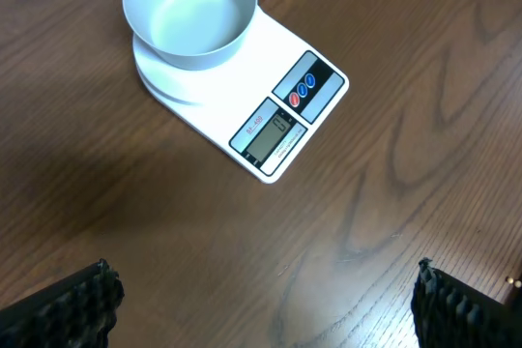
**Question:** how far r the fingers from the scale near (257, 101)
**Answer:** My estimate: 259 mm.

